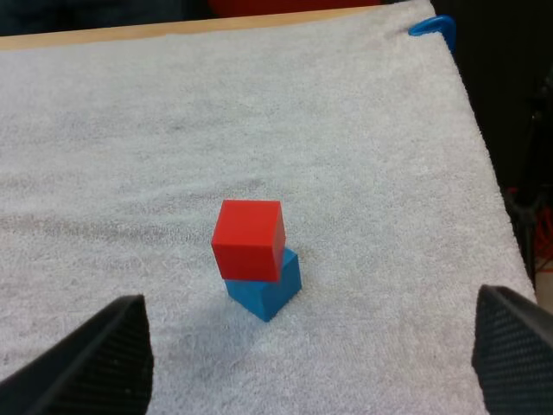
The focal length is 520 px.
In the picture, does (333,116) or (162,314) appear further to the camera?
(333,116)

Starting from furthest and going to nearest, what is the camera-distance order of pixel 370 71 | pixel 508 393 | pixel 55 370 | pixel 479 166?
pixel 370 71, pixel 479 166, pixel 508 393, pixel 55 370

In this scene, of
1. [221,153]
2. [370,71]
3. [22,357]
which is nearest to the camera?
[22,357]

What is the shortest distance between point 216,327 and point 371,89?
315 millimetres

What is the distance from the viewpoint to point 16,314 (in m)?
0.403

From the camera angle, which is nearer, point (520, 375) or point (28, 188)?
point (520, 375)

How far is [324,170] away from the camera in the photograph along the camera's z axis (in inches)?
18.92

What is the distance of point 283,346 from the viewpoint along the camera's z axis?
363mm

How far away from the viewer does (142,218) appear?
1.511 ft

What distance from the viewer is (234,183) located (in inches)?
18.88

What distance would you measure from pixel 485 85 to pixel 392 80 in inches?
22.34

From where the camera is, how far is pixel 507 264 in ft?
1.288

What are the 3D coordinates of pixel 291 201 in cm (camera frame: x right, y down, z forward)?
(0.8, -1.2, 45.7)

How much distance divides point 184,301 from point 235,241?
9.5 cm

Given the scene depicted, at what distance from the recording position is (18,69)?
0.656 m

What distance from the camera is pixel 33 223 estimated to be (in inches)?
18.45

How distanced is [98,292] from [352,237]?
0.204m

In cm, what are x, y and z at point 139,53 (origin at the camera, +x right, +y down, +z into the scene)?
(-17.8, -20.2, 65.8)

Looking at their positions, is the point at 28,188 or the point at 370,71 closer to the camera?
the point at 28,188

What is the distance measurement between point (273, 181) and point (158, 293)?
0.145m

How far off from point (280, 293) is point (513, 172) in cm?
98.0

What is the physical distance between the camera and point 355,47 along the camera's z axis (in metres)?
0.620

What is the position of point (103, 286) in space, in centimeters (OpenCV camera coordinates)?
(-14.0, 5.5, 41.3)
